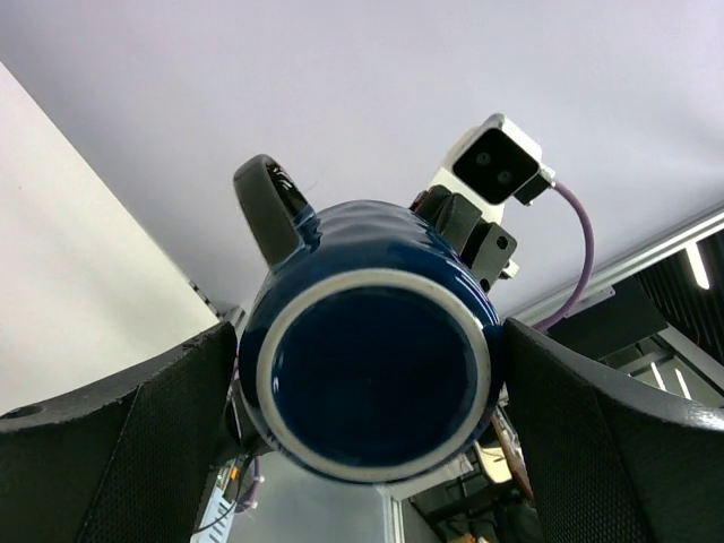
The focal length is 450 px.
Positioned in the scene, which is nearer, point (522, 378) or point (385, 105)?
point (522, 378)

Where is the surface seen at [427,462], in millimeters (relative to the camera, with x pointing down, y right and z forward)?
(58, 18, 136)

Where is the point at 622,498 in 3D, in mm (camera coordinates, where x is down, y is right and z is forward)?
(37, 42, 72)

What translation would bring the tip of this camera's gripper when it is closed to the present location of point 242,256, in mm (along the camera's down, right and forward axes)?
(-49, -219, 627)

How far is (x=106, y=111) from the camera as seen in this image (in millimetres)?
671

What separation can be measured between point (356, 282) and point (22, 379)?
42.8cm

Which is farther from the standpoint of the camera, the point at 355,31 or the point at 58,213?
the point at 355,31

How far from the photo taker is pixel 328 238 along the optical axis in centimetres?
14.0

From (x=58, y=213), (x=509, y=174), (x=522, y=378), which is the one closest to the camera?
(x=522, y=378)

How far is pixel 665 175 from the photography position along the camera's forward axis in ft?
2.444

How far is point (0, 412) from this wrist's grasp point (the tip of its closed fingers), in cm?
39.2

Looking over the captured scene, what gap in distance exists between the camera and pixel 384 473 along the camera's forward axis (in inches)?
5.39

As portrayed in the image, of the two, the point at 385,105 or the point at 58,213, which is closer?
the point at 58,213

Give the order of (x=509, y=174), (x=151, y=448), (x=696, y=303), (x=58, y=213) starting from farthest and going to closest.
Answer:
(x=696, y=303), (x=58, y=213), (x=509, y=174), (x=151, y=448)

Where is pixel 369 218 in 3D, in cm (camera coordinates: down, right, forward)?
(-1.9, 0.0, 15.9)

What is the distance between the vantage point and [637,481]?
2.67 inches

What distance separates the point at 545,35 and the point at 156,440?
74.2cm

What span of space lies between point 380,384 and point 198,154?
670 mm

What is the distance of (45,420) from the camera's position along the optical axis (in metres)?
0.071

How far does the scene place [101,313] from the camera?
0.519 meters

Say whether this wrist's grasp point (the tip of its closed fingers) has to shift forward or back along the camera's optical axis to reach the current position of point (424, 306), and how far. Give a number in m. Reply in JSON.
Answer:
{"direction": "back", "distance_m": 0.025}

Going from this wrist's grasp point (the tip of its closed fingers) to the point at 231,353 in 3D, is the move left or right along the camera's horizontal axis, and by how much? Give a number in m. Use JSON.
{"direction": "left", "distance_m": 0.042}

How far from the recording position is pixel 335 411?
5.36 inches

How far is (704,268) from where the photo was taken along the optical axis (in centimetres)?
390.2

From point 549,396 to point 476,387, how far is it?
0.031 metres

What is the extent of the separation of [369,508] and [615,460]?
0.918 meters

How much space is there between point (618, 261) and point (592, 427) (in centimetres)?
83.9
